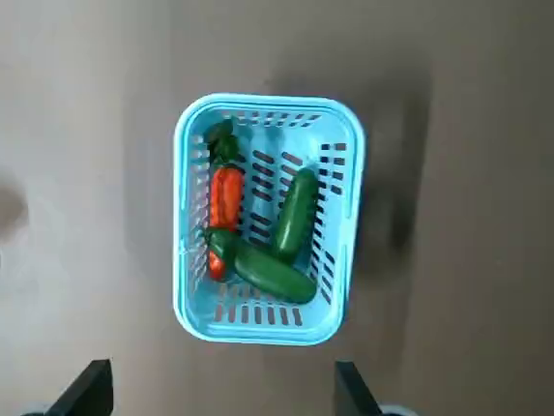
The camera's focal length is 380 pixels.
Relative to my fingers, the basket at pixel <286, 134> is on my right.
In the pointing direction, the distance still to close between the jaws and the basket is 39.9 centimeters.
Laterally, the green vegetable at pixel <274, 277> lies away from the gripper tips by 4.5 centimeters to the right.
In the gripper's forward direction, the gap from the tips to the green vegetable at pixel <274, 277> measures 34.1 centimeters.
The approach-axis offset between the TCP and the red pepper at pixel <226, 187> is 36.8 centimeters.
